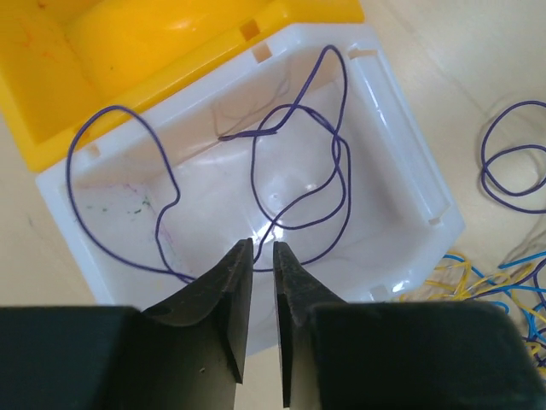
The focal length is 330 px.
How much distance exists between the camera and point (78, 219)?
161 mm

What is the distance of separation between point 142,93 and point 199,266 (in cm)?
12.6

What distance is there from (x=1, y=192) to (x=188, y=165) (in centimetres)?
15.6

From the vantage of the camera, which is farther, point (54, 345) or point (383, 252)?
point (383, 252)

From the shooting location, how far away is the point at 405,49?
0.658ft

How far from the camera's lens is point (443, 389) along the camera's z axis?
0.029 metres

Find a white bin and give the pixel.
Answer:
(409, 171)

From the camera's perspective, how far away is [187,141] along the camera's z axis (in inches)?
7.16

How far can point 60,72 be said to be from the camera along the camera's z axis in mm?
198

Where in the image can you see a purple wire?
[341,183]

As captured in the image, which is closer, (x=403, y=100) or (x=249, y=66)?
(x=249, y=66)

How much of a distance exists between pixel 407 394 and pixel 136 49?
0.828 ft

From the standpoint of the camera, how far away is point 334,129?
20.7 cm

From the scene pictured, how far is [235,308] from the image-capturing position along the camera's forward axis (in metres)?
0.076

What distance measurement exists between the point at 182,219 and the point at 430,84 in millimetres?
181

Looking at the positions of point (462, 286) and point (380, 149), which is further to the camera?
point (462, 286)

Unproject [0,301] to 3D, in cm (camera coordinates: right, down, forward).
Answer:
(-22.1, 7.4, 26.5)

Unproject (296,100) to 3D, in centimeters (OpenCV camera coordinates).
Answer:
(1.2, -6.5, 19.8)

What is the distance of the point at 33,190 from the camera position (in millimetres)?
250
